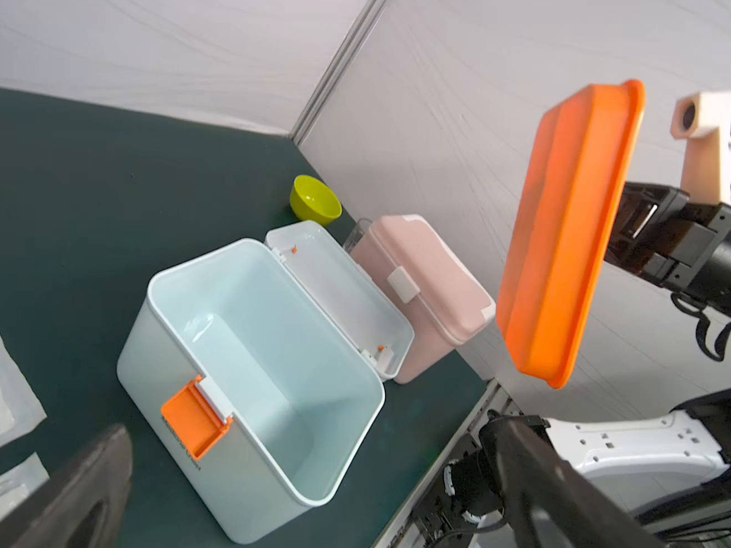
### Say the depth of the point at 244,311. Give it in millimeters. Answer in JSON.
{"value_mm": 449}

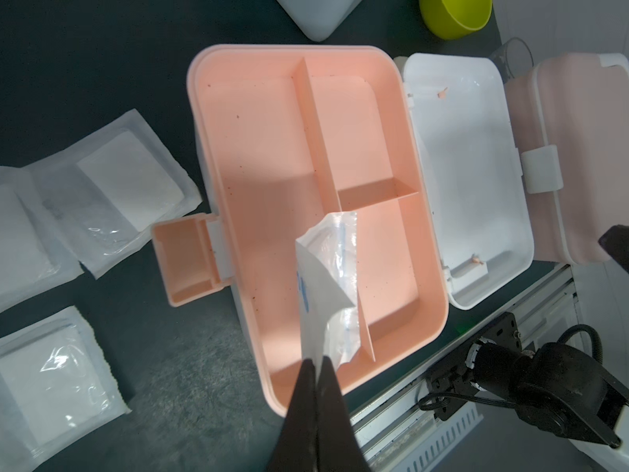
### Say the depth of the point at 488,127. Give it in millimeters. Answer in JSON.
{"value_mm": 291}

